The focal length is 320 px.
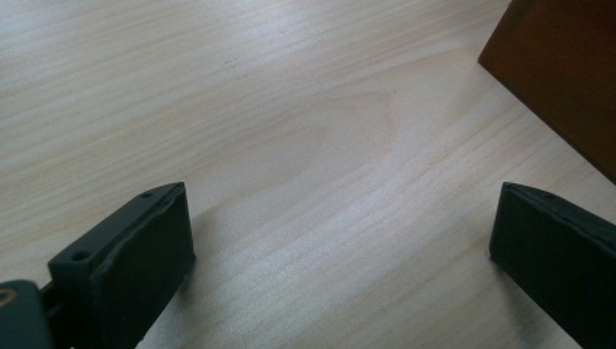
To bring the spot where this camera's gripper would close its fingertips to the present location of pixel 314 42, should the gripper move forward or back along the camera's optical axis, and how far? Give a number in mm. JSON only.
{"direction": "forward", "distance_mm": 26}

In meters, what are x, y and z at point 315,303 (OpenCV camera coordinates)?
(0.002, 0.037, 0.091)

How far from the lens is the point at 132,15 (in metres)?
0.149

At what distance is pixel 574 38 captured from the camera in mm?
98

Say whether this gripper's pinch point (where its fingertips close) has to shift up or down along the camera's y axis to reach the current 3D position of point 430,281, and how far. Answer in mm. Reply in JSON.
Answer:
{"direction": "down", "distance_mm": 24}

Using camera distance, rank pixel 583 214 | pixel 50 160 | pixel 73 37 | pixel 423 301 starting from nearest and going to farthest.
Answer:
pixel 583 214, pixel 423 301, pixel 50 160, pixel 73 37

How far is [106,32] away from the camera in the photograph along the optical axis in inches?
5.65

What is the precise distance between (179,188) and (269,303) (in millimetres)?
42

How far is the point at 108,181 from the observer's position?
109mm

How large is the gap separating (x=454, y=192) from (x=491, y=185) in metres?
0.014

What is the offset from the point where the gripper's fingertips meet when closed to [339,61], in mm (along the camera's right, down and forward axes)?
(4, -56, 21)

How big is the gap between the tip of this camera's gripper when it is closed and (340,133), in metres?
0.024

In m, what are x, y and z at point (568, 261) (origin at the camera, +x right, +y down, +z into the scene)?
(0.055, 0.018, 0.066)

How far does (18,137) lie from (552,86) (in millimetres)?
196

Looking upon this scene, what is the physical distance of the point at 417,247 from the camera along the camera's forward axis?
0.322 ft

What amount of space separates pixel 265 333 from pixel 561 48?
0.422 ft

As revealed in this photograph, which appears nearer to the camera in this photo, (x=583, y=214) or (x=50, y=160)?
(x=583, y=214)

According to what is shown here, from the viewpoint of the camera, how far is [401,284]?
9.3 cm

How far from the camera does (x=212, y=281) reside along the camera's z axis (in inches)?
3.69

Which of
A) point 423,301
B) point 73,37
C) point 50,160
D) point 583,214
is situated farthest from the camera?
point 73,37

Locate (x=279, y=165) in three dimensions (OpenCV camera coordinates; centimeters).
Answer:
(-1.0, -0.3, 11.2)

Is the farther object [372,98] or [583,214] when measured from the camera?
[372,98]

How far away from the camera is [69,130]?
0.119m

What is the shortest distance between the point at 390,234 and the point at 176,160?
7.8cm

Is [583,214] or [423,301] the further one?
[423,301]

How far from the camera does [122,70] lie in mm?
133

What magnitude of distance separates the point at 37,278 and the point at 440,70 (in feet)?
0.528
